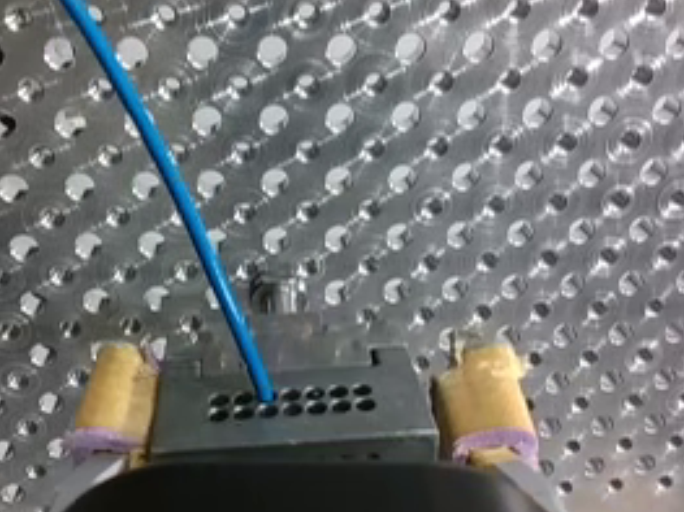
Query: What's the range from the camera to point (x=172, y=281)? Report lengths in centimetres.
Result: 25.3
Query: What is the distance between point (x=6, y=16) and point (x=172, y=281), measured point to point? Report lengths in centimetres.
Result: 9.3
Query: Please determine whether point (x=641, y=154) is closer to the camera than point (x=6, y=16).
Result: nope
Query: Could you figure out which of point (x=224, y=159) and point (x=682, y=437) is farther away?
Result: point (x=682, y=437)
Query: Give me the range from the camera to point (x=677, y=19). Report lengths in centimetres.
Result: 23.5
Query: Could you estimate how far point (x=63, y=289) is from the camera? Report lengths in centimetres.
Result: 25.0
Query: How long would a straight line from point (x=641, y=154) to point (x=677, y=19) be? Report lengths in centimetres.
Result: 4.1
